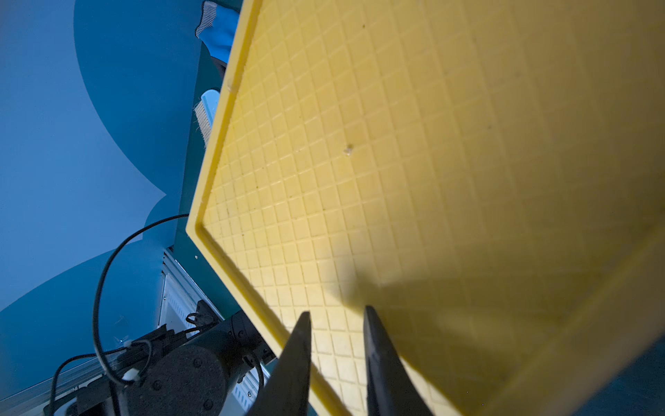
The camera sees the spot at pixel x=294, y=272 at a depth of 0.123 m.
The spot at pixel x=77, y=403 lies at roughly 0.181 m from the camera.
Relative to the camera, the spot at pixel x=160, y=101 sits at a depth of 0.522 m.
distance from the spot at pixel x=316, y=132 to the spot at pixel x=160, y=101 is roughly 0.589 m
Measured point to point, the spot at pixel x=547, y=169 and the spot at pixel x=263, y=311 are 0.141 m apart.
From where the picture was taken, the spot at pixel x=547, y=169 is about 0.066 m away.
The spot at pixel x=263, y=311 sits 0.136 m from the camera.
